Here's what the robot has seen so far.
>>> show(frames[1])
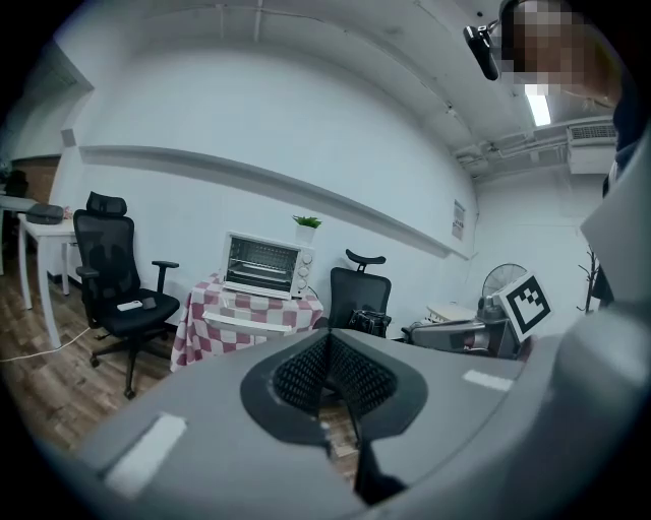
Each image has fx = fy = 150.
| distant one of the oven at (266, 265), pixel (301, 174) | pixel (301, 174) |
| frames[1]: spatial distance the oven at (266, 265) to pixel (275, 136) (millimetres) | 977 |
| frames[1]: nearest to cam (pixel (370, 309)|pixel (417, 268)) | pixel (370, 309) |
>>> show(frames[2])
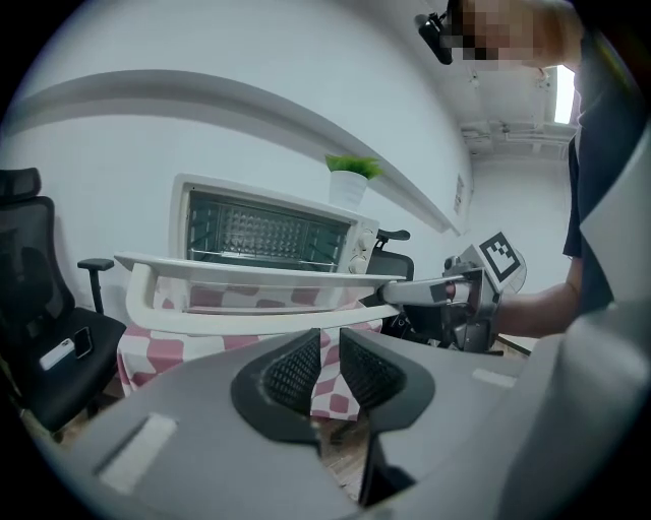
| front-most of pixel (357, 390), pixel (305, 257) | pixel (357, 390) |
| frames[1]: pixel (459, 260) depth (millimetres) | 2239 |
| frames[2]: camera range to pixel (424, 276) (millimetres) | 1931 |
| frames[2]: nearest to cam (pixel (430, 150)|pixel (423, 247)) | pixel (430, 150) |
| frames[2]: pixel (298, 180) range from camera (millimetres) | 765 |
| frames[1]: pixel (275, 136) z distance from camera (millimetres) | 957 |
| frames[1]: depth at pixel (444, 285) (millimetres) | 2120 |
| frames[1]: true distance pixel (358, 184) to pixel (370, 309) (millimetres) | 1046 |
